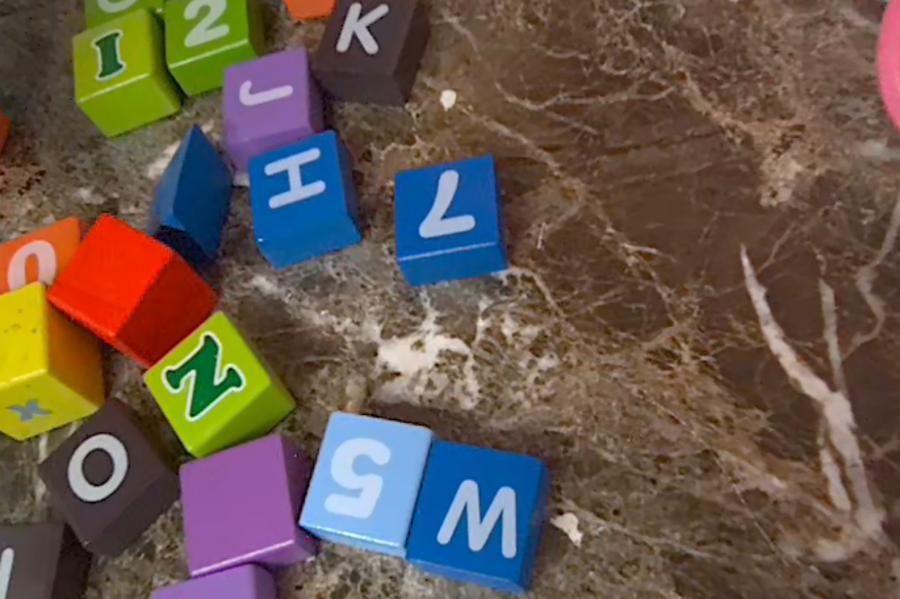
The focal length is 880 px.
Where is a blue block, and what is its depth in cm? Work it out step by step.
Position in the image: (481, 503)
Edge pixels: (417, 502), (540, 528)
Span in pixels = sqrt((540 - 417)**2 + (528 - 502)**2) = 126 px
Real span ~ 3.1 cm
Depth = focal length * real span / span in pixels = 880 * 3.1 / 126 = 21.7 cm
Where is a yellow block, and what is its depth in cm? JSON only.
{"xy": [25, 361], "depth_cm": 24.6}
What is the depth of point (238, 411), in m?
0.239
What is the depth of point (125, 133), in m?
0.310
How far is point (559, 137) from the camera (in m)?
0.271
